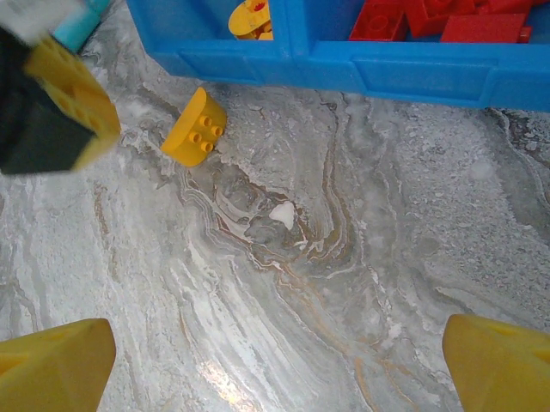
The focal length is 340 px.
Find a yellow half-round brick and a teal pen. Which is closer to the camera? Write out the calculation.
Yellow half-round brick: at (196, 127), depth ≈ 27.3 cm
Teal pen: at (82, 30), depth ≈ 45.6 cm
Comparison: 27.3 < 45.6
Answer: yellow half-round brick
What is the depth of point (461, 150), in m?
0.204
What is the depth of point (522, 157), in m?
0.189
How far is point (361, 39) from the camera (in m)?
0.231
